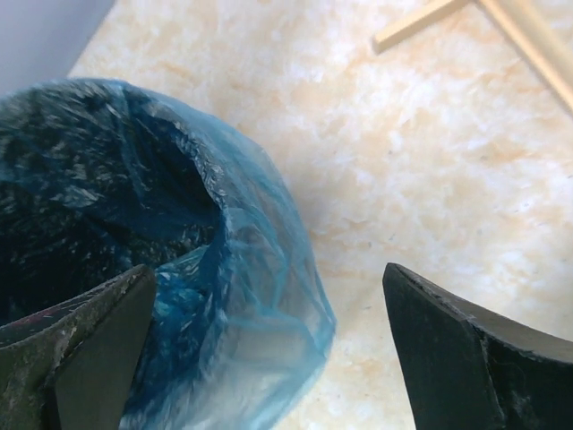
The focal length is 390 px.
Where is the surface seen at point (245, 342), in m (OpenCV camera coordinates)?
(-0.020, 0.061, 0.186)

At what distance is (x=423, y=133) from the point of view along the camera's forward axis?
17.66 inches

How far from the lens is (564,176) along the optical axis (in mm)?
414

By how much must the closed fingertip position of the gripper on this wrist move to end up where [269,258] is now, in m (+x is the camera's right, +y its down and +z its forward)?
(-0.002, 0.001, 0.051)

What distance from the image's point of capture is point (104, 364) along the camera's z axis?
103mm

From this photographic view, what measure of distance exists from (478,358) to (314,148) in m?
0.400

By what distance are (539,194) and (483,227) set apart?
0.068 m

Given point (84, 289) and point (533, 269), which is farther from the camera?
point (533, 269)

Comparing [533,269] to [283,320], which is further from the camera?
[533,269]

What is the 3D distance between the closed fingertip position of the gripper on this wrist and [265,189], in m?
0.080

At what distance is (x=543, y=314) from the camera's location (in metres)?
0.392

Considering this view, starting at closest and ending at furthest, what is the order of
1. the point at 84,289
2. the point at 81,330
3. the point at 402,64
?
the point at 81,330, the point at 84,289, the point at 402,64

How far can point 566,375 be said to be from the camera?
0.188 ft

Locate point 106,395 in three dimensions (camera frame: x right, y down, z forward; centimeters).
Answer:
(-5.0, 5.0, 10.5)

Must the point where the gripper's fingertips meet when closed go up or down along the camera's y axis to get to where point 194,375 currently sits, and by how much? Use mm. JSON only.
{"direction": "down", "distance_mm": 52}

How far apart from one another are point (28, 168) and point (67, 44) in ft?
1.360

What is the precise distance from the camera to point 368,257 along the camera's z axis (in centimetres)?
43.1

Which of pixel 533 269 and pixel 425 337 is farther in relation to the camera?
pixel 533 269

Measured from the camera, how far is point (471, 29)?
0.464 meters

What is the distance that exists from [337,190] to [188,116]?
0.879 ft

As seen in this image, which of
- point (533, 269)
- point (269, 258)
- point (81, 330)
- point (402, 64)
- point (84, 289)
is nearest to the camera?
point (81, 330)

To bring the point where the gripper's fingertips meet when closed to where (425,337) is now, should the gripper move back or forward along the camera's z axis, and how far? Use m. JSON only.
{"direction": "back", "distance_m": 0.039}

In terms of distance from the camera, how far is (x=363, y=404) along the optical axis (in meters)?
0.402

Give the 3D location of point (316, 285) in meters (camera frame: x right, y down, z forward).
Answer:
(0.019, 0.046, 0.251)

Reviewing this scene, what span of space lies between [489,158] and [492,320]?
1.283 ft

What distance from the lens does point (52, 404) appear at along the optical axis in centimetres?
7.9

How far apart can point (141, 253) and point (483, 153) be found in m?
0.382
